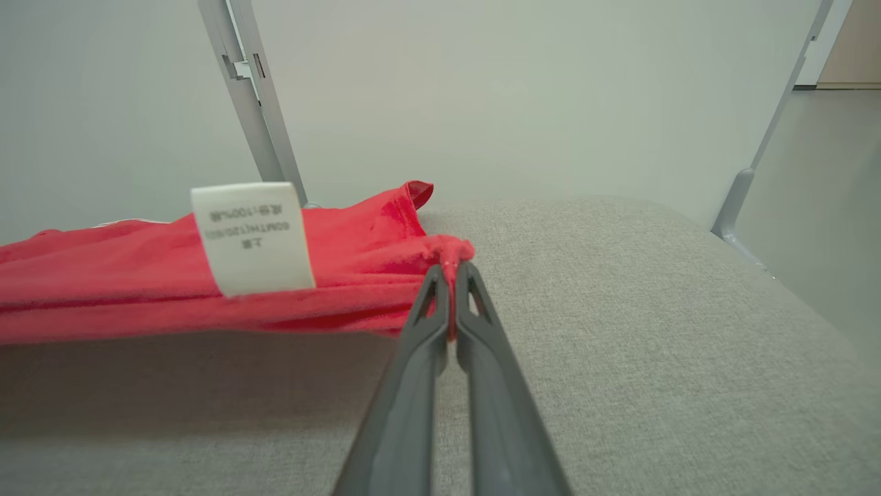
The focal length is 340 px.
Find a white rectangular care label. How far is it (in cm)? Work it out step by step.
Location: (251, 237)
Edges: (204, 247), (304, 228)
Size in pixels = sqrt((304 - 204)^2 + (247 - 228)^2) = 102 px
Physical size: about 2.7 cm
Depth = focal length * physical size / size in pixels = 340 * 2.7 / 102 = 9.0 cm
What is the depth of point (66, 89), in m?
0.529
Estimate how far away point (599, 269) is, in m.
0.272
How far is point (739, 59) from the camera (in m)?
0.599
